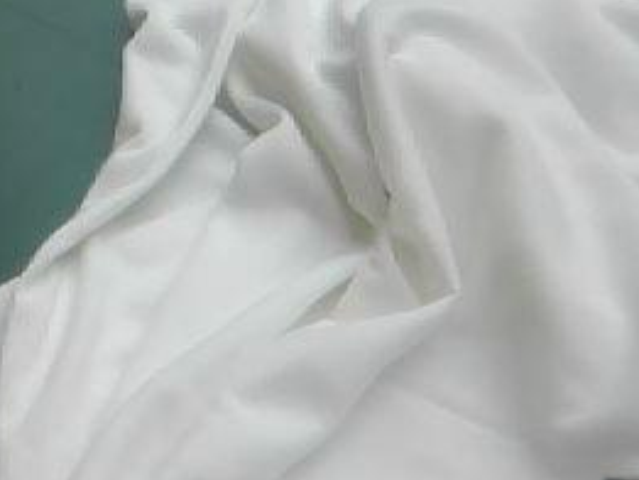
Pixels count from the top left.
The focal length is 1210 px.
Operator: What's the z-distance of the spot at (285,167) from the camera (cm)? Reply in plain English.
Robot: The estimated depth of the spot at (285,167) from the camera is 38 cm.
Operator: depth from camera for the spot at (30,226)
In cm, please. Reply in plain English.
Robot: In camera coordinates, the spot at (30,226) has a depth of 35 cm.
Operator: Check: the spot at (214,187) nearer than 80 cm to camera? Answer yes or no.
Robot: Yes.
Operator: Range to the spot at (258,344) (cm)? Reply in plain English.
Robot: The range from the camera to the spot at (258,344) is 32 cm.
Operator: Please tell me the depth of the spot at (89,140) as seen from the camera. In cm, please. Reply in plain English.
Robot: The depth of the spot at (89,140) is 39 cm.
